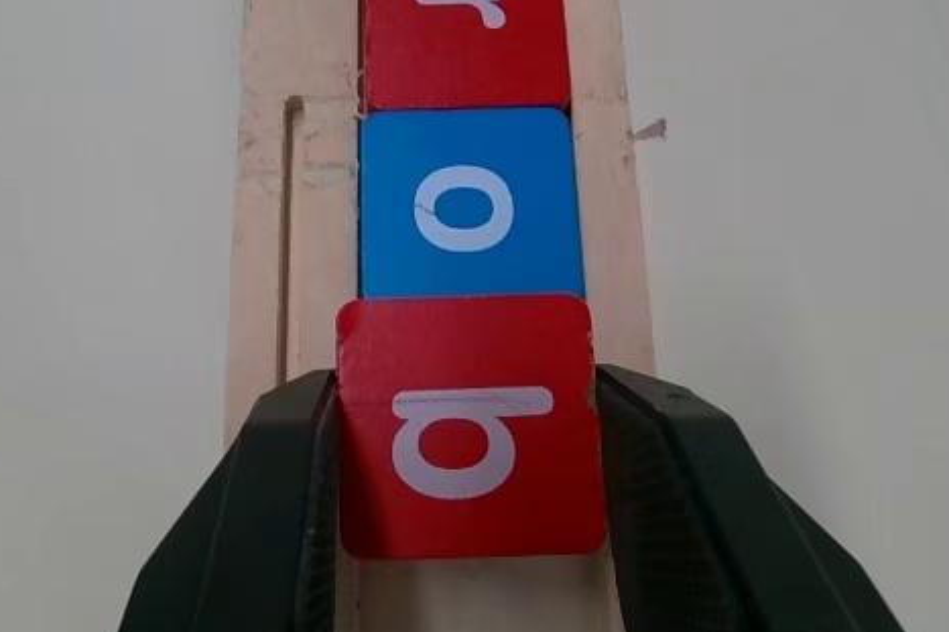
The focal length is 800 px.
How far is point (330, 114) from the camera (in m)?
0.121
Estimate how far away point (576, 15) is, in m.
0.124
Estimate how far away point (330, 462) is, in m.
0.084
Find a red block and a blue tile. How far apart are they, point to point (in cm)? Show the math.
Red block: at (466, 393), depth ≈ 9.3 cm
Blue tile: at (466, 190), depth ≈ 11.1 cm
Gap in the image plane ≈ 2.7 cm
Depth gap = 11.1 - 9.3 = 1.8 cm
Straight-line distance = sqrt(gap in the image plane^2 + depth gap^2) = sqrt(2.7^2 + 1.8^2) = 3.2 cm
